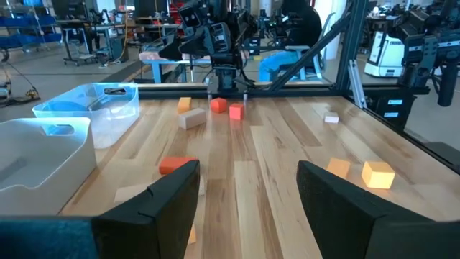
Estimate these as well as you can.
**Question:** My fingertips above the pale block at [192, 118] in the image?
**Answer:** no

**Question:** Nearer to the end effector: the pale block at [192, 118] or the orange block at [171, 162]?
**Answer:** the orange block

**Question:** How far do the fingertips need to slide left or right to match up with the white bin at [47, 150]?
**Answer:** left: 32.4 cm

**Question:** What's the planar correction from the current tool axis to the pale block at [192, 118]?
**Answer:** left: 9.9 cm / down: 9.3 cm

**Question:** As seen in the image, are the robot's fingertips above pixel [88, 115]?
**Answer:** no

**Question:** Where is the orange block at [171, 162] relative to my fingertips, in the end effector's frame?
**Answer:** left: 10.8 cm / down: 12.0 cm / forward: 23.9 cm

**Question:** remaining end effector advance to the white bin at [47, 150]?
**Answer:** 25.8 cm

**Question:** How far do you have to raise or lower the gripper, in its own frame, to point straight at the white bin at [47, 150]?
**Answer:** down: 10.8 cm

